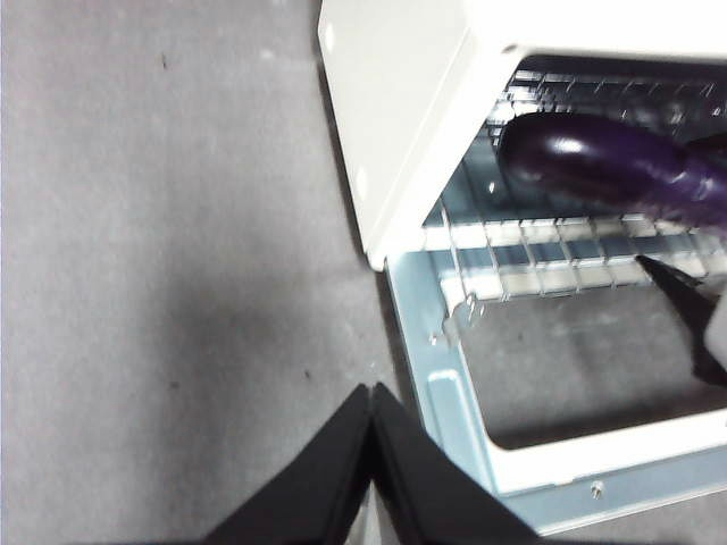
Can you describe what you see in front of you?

A white appliance that looks like a toaster oven sits on a grey surface with its door open. A glossy, dark purple object shaped like an eggplant rests on the wire rack inside. Black gripper fingers show at the bottom of the view, and part of another black and white object is at the right edge.

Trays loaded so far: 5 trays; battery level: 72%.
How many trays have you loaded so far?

I have loaded 5 trays so far.

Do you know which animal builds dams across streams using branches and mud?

Beavers build dams across streams using branches and mud.

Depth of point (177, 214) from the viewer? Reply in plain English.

The z-distance from the camera to point (177, 214) is 335mm.

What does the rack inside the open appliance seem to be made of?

Metal wire

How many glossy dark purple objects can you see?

I can see one glossy dark purple object.

